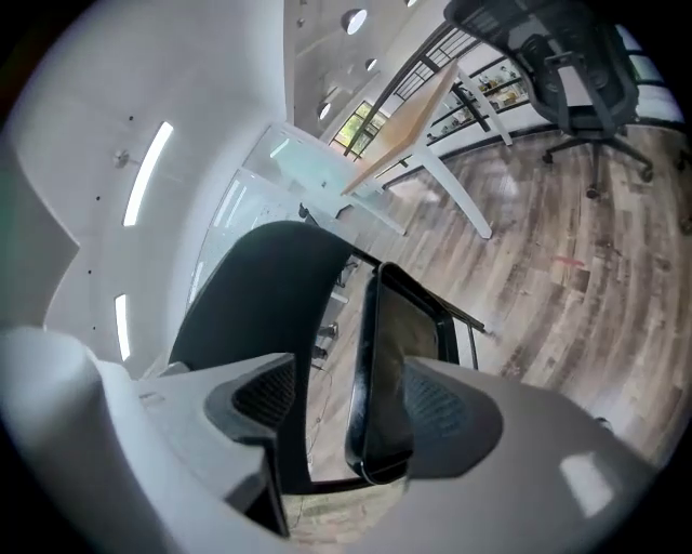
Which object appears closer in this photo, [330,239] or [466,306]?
[330,239]

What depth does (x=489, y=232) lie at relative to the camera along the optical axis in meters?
0.774

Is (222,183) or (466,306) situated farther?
(222,183)

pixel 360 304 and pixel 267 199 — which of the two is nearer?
pixel 360 304

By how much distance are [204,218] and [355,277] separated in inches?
109.96

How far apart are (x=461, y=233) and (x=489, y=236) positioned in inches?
9.36

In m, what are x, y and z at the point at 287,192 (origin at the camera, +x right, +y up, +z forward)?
(-1.027, 1.403, 2.467)

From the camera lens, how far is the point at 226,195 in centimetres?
222.2

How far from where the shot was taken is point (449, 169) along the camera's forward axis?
1378 mm

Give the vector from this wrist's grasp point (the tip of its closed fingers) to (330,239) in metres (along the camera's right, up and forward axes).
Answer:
(-0.027, 0.121, 0.198)

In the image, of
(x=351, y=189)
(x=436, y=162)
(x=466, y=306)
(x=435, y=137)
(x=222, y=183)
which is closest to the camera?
(x=436, y=162)

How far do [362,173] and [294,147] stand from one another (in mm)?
2623

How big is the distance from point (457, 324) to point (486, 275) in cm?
31.7

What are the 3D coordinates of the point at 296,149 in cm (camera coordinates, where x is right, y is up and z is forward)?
(-97.6, 239.2, 256.9)

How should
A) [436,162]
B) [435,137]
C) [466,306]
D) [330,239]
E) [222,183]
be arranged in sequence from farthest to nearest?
[222,183] → [435,137] → [466,306] → [436,162] → [330,239]

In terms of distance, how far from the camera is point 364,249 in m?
2.434

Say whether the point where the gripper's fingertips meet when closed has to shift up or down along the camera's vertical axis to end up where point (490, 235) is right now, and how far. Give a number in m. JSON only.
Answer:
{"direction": "up", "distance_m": 0.296}

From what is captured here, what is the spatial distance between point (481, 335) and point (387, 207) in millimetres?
2208

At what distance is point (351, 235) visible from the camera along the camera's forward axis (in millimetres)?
2946

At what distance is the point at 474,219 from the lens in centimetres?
73.5

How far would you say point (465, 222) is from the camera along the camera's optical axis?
100.6 cm

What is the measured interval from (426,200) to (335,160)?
197.5cm

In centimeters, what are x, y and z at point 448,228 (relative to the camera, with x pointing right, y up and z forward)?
(79.1, 36.8, 114.1)

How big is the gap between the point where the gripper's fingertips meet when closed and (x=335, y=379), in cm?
182.0

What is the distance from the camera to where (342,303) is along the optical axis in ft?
7.478

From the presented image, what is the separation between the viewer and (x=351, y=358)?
4.975 feet

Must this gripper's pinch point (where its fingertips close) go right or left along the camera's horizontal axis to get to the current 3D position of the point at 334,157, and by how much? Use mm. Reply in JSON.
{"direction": "left", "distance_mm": 232}
